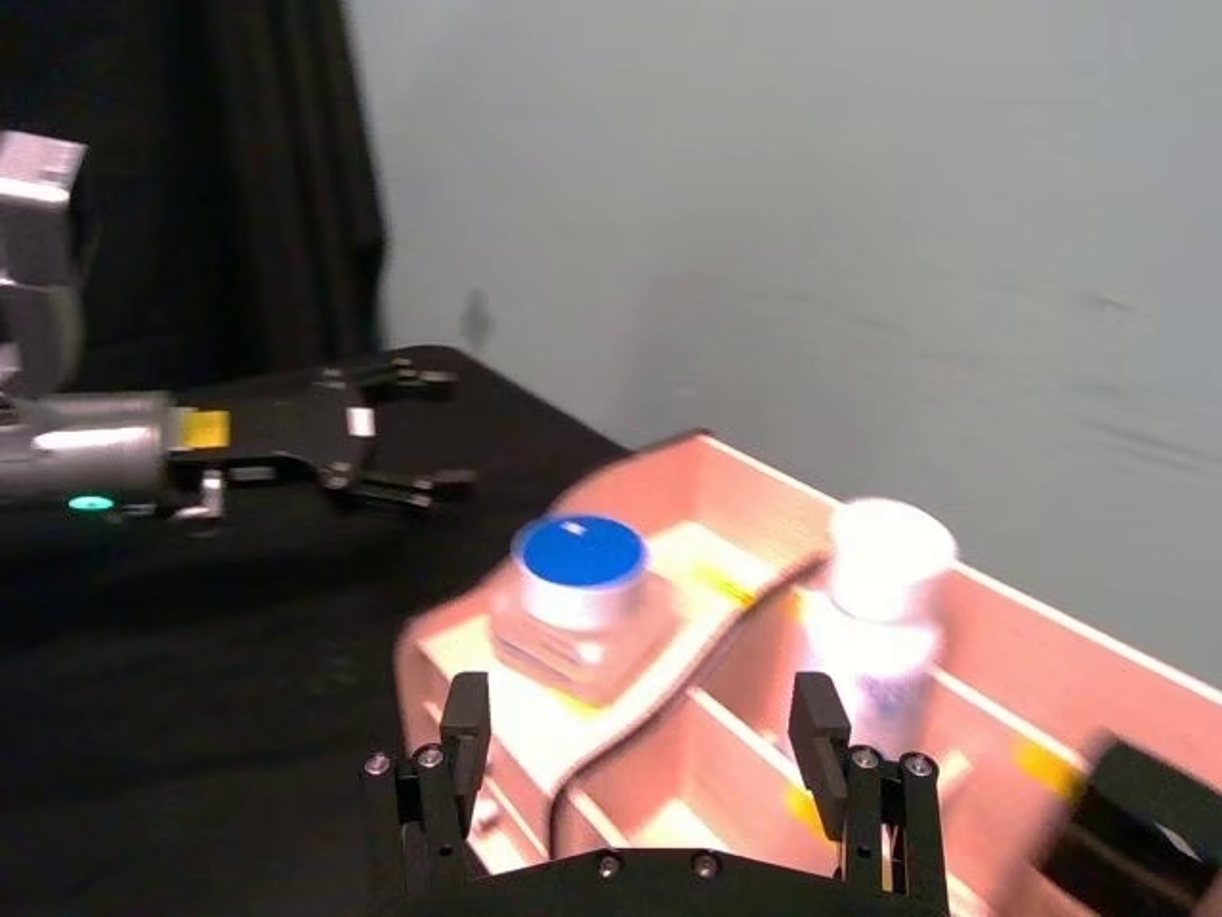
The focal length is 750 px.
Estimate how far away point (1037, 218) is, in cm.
37.4
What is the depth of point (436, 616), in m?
0.336
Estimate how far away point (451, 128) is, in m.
0.791
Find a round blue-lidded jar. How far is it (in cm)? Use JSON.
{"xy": [583, 564], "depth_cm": 29.7}
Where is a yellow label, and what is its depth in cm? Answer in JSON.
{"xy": [205, 428], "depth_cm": 37.8}
